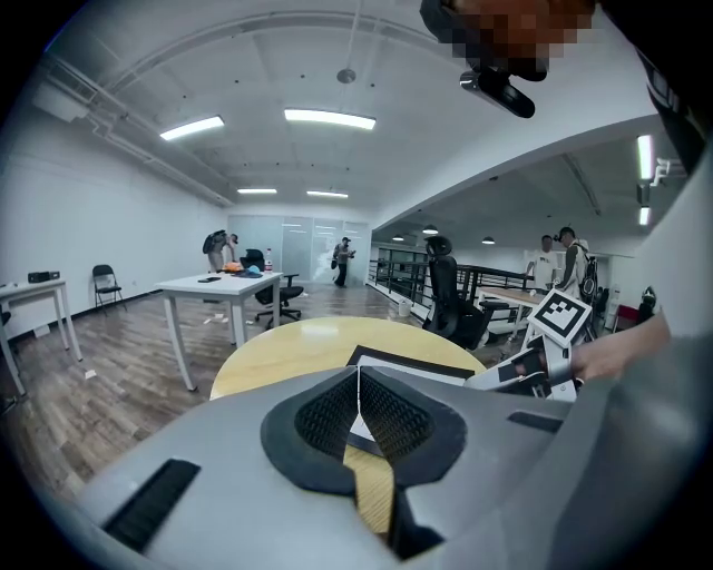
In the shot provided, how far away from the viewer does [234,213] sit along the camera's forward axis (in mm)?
4929

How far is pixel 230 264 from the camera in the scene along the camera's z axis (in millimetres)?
1286

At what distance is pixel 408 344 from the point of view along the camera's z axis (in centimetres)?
46.0

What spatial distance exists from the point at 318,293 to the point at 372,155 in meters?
3.83

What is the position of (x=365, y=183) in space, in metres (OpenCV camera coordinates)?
(0.286, -3.438, 5.143)

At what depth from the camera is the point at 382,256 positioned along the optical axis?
5.90 meters

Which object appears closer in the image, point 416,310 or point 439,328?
point 439,328

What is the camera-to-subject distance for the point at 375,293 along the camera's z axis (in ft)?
15.93

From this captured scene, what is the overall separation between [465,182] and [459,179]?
0.09 m

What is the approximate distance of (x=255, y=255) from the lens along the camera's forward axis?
7.338 feet

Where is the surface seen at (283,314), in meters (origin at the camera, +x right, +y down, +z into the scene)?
(-1.028, 0.406, 2.221)

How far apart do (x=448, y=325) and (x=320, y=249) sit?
516.1 centimetres

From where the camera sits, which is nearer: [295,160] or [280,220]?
[295,160]

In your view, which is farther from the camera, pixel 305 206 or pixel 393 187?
pixel 305 206

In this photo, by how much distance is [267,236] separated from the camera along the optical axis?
17.402 ft

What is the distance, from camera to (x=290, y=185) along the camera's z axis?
5115 millimetres

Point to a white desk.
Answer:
(224, 284)

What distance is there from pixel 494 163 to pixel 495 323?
241.6cm
